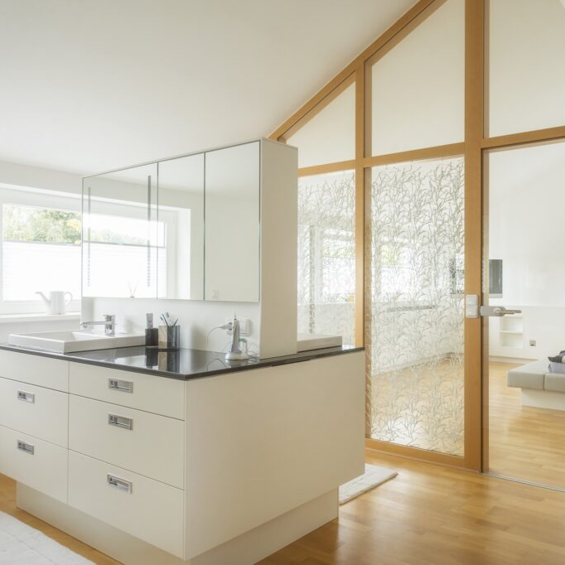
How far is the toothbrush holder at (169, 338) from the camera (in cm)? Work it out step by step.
Opposite edges: (169, 325), (169, 349)
Physical size ≈ 13.2 cm
Size in the image = 349 - 325 = 24 px
Focal length ≈ 540 px
Depth = focal length × physical size / size in the image = 540 × 13.2 / 24 = 297.0 cm
